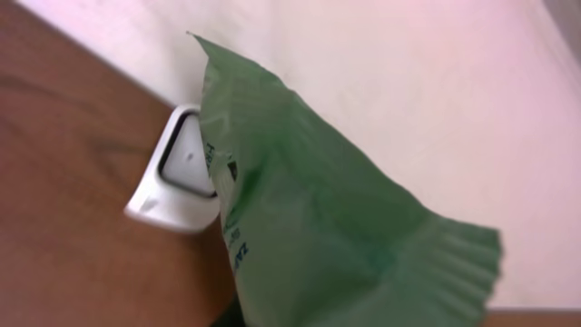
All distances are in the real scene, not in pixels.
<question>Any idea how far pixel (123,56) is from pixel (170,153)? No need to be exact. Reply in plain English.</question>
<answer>About 173 mm apart.</answer>
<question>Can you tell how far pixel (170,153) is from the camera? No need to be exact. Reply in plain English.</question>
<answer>That's 303 mm.</answer>
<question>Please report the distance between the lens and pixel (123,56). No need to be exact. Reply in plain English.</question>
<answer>377 mm, roughly.</answer>
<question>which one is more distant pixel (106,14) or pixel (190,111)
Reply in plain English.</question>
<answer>Pixel (106,14) is deeper.</answer>
